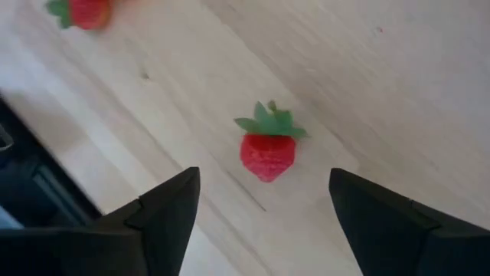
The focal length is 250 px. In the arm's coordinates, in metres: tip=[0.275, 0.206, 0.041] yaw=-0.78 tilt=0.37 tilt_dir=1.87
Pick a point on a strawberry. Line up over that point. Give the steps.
Strawberry: pixel (267, 147)
Where the gripper would land: (281, 160)
Offset right in the picture: about -0.008 m
Offset up in the picture: about 0.006 m
Picture right, in the arm's axes = (cos(yaw), sin(yaw)) = (cos(-0.78), sin(-0.78)) = (0.711, -0.703)
Picture up, in the arm's axes = (-sin(yaw), cos(yaw)) = (0.703, 0.711)
Move = offset right * picture right + offset up * picture up = -0.008 * (0.711, -0.703) + 0.006 * (0.703, 0.711) = (-0.001, 0.010) m
Target = tip + move = (0.275, 0.206) + (-0.001, 0.010) = (0.274, 0.216) m
Distance to move = sqrt((-0.001)^2 + 0.010^2) = 0.010 m
Lined up already (within 0.02 m)? 0.010 < 0.02, so yes
